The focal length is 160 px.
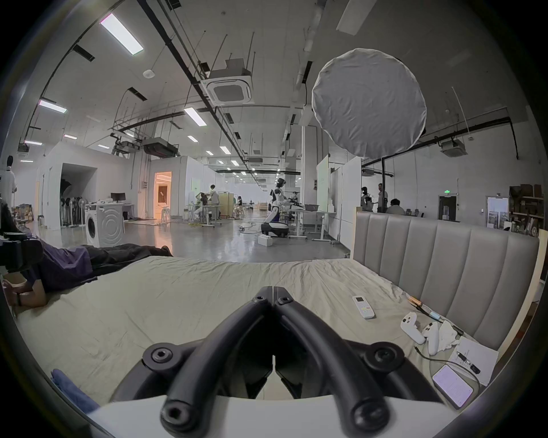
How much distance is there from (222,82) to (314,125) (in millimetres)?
4585

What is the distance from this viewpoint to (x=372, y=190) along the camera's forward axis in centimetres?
806.7

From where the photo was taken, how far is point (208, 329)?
397 mm

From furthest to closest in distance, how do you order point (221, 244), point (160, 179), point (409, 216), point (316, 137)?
point (160, 179), point (316, 137), point (221, 244), point (409, 216)

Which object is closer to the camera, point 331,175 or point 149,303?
point 149,303

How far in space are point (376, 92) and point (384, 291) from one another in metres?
1.166

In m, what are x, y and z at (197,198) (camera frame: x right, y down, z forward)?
(-3.450, -0.911, 6.722)

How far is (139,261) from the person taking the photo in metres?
0.812

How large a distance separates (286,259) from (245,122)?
6677mm

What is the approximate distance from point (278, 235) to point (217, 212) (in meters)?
3.738

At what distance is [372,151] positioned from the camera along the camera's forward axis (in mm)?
1015

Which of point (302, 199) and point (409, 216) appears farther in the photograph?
point (302, 199)

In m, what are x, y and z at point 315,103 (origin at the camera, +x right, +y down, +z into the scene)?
(0.308, -0.866, 0.986)

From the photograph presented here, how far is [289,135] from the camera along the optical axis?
269.41 inches

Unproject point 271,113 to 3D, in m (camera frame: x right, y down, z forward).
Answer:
(-0.126, -4.518, 5.951)

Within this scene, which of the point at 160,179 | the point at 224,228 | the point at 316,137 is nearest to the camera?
the point at 224,228

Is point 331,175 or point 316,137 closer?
point 331,175

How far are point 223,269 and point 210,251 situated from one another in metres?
2.182

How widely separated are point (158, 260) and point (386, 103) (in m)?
1.833

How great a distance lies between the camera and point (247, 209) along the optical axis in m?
7.253

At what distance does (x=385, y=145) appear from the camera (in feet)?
3.001

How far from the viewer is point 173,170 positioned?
20.901 ft

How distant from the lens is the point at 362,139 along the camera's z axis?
3.282 ft
